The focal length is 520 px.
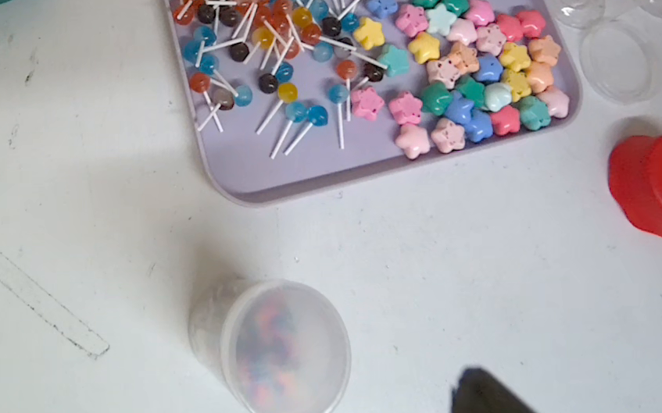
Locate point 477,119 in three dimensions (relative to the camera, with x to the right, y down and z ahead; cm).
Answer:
(10.1, -6.3, 42.0)

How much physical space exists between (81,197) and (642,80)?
459 millimetres

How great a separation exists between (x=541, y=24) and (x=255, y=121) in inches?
9.67

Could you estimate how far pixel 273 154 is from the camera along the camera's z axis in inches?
14.48

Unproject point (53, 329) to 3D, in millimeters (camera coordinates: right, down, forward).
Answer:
(-167, 72, 304)

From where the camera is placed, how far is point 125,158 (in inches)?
12.99

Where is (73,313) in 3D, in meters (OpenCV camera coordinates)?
(-0.157, 0.063, 0.310)

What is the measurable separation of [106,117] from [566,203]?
0.345 m

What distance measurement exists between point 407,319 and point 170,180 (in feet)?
0.594

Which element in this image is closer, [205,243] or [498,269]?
[205,243]

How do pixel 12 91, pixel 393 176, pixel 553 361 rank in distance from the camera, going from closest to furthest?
pixel 12 91 < pixel 393 176 < pixel 553 361

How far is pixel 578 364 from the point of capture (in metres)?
0.441

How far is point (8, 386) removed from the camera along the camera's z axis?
0.293m

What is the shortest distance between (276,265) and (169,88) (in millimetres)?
134

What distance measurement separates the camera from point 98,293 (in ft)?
1.039

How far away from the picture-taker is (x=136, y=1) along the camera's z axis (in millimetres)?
343

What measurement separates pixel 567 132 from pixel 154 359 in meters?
0.350

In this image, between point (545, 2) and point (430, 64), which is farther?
point (545, 2)

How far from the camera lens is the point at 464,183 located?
1.398 ft

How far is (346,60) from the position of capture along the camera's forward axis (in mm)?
390

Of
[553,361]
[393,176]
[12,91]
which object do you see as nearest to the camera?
[12,91]

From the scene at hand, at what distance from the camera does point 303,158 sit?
0.377 metres

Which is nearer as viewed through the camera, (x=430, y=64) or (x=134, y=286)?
(x=134, y=286)
